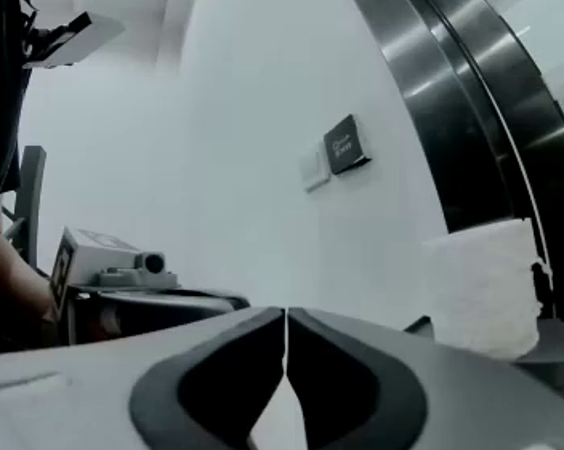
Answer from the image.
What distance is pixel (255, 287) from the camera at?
Around 84 cm.

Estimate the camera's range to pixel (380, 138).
Roughly 38 cm.

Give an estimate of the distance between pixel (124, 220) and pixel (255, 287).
approx 210 cm

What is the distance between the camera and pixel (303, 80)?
Close to 55 cm.

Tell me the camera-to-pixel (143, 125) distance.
About 247 cm.

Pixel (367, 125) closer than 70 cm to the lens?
Yes.

